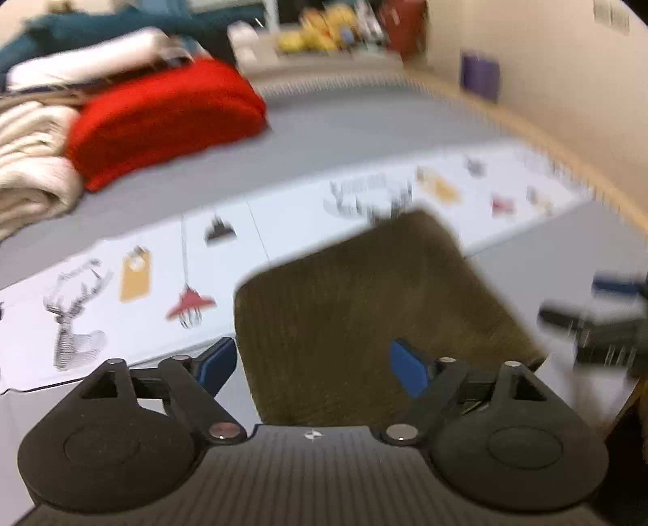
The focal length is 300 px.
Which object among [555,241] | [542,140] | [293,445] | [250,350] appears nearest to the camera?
[293,445]

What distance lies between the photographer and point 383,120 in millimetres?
865

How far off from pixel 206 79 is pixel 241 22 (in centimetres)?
23.4

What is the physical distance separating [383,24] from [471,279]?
160.5 cm

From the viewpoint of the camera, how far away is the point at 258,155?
0.73m

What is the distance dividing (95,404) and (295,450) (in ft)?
0.18

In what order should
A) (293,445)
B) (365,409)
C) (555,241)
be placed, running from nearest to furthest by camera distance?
(293,445), (365,409), (555,241)

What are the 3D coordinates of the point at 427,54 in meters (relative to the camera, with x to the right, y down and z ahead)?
(0.588, -1.124, 1.186)

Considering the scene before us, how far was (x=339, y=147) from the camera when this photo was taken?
2.369 ft

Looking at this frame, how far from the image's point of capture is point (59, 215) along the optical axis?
647 mm

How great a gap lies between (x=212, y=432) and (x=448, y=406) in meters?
0.06

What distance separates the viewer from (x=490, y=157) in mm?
670

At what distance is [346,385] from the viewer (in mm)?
218

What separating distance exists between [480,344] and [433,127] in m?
0.81

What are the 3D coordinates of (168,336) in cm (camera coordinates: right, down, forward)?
(-19.4, 8.8, 36.1)

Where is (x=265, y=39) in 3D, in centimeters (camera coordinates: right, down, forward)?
(-33.5, -157.4, 159.3)

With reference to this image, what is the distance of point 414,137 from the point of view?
0.76m

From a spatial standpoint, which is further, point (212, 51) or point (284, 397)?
point (212, 51)

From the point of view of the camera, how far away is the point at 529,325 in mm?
323

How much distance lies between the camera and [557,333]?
0.30 m

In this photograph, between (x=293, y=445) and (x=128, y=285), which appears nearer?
(x=293, y=445)

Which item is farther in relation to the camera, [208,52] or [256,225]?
[208,52]

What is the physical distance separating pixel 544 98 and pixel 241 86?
125.4 centimetres
